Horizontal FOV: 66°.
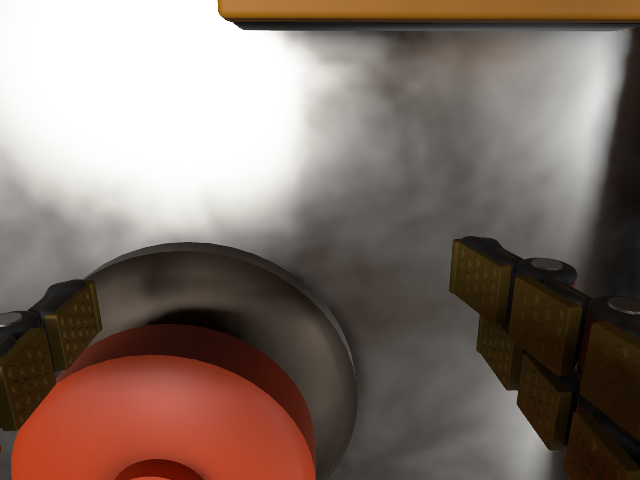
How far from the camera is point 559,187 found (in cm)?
21.2

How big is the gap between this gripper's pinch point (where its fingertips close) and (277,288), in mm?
40

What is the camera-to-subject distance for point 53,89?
0.195 meters

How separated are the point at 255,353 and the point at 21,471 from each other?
0.090 meters

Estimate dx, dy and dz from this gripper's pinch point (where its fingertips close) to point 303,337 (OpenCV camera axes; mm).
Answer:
(2, 21, 42)

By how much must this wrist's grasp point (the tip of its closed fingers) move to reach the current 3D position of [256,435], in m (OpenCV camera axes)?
(-0.013, 0.047, 0.002)

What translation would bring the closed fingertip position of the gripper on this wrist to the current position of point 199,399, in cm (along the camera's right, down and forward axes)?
(-3.1, 3.3, -0.3)

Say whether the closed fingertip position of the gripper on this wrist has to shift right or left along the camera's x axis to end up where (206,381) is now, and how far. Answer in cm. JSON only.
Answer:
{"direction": "left", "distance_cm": 2.8}

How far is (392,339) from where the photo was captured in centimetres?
23.2

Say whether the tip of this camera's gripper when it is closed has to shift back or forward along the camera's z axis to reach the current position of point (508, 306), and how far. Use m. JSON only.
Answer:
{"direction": "back", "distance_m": 0.028}

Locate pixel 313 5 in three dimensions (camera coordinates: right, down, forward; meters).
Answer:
(-0.002, -0.060, 0.126)

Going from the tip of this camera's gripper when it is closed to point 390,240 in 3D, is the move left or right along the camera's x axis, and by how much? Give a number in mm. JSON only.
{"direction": "right", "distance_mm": 40}

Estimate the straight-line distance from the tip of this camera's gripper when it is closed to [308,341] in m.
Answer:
0.049

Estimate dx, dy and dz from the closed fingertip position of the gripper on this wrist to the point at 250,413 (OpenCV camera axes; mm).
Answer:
(-14, 39, 0)

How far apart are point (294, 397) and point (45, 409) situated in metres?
0.085

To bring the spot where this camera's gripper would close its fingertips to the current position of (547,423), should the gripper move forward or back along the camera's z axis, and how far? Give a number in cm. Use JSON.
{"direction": "back", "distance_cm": 3.9}

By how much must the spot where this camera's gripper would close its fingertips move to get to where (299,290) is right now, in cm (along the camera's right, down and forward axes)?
(0.0, 0.1, 4.3)

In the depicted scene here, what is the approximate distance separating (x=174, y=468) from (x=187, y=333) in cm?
4.5

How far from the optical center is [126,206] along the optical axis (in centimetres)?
21.0

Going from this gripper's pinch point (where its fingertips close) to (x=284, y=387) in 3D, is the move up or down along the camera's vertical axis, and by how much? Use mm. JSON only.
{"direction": "down", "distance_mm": 35}
